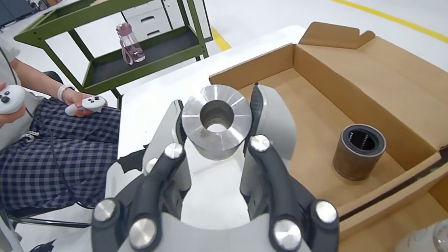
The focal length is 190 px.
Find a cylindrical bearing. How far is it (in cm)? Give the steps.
Location: (367, 139)
Edge pixels: (339, 139), (376, 163)
Size in the image = √((376 − 339)² + (163 − 139)²) = 44 px
Real size ≈ 5.3 cm
Depth = focal length × real size / size in the image = 190 × 5.3 / 44 = 22.9 cm
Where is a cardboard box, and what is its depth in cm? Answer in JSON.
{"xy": [338, 78], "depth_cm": 34.0}
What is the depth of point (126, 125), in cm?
48.4
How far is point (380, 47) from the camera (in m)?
0.468
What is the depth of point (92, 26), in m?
3.380
